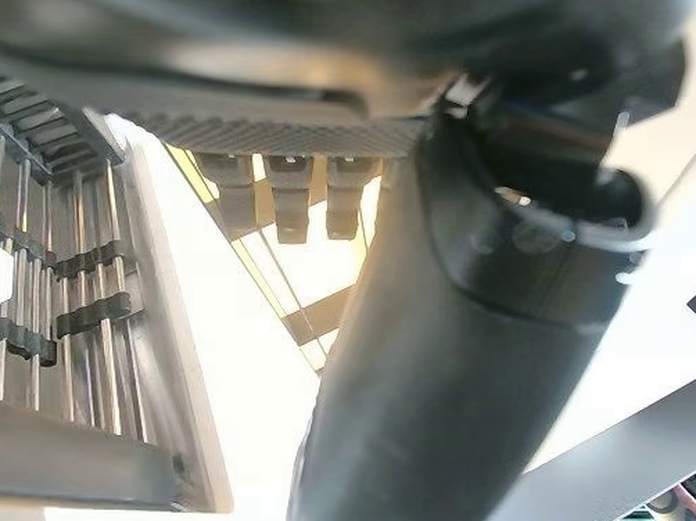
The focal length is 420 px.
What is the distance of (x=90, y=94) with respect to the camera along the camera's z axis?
55mm

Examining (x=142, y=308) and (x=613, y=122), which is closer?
(x=613, y=122)

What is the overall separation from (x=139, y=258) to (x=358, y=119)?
35.2 cm

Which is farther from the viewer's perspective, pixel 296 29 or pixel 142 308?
pixel 142 308

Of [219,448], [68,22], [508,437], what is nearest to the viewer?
[68,22]

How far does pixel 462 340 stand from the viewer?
5.9 cm

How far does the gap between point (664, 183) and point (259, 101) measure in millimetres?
753

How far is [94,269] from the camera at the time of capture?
35.1cm

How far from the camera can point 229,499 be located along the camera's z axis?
10.17 inches

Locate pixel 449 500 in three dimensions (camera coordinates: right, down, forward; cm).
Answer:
(1.8, 4.3, 7.4)

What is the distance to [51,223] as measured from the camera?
38.8 cm

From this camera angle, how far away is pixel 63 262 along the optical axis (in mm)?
354

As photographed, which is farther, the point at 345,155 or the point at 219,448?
the point at 219,448

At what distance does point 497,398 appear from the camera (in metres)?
0.06

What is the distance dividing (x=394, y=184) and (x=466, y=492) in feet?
0.18

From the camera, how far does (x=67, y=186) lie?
1.393 ft

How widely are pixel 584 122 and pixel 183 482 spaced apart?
0.29m

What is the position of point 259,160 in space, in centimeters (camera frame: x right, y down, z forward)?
(-2.0, -2.3, 9.7)

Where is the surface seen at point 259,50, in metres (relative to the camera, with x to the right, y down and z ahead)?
(-0.010, -0.024, 0.048)

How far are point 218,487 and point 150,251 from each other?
0.20 metres

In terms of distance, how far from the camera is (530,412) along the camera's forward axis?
6.3cm

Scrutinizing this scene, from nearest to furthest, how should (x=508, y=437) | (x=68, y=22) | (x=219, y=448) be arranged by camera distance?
(x=68, y=22), (x=508, y=437), (x=219, y=448)

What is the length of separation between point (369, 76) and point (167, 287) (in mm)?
335
